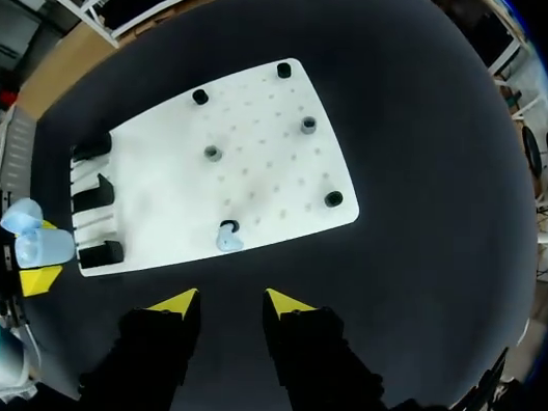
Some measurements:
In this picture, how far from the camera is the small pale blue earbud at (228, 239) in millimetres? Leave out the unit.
136
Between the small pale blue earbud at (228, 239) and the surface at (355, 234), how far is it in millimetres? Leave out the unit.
100
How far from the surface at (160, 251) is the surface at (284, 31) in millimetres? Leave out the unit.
266
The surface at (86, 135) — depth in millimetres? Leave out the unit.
201
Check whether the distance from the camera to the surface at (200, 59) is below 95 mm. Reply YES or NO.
NO
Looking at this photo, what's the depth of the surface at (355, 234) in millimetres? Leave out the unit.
168
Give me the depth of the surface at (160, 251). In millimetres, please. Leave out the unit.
171
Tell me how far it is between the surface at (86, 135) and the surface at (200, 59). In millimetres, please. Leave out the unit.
180
